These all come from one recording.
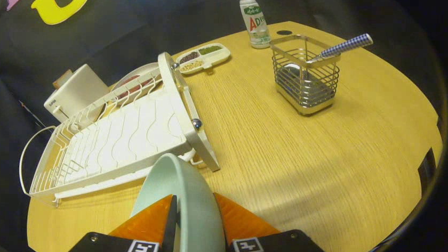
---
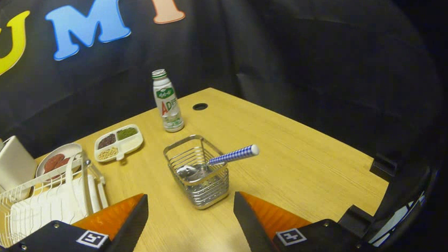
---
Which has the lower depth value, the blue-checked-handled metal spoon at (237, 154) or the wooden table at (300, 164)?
The blue-checked-handled metal spoon is in front.
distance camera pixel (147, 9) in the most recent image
About 584 millimeters.
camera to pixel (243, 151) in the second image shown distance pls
That's 214 millimeters.
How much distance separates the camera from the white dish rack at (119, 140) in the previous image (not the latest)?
336 millimeters.
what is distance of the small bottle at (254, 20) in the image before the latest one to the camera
385 millimeters or so.
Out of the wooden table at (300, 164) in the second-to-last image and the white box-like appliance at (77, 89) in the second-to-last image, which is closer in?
Should be the wooden table.
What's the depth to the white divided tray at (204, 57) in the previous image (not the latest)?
I'd estimate 479 millimeters.
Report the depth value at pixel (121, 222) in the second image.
Around 79 millimeters.
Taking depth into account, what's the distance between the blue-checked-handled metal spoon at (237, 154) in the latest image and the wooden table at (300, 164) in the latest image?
191 millimeters or so.
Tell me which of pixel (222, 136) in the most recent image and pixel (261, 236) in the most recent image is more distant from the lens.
Pixel (222, 136) in the most recent image is the farther one.
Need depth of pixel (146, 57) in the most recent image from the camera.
It's 683 millimeters away.
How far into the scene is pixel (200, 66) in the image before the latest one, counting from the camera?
That's 447 millimeters.
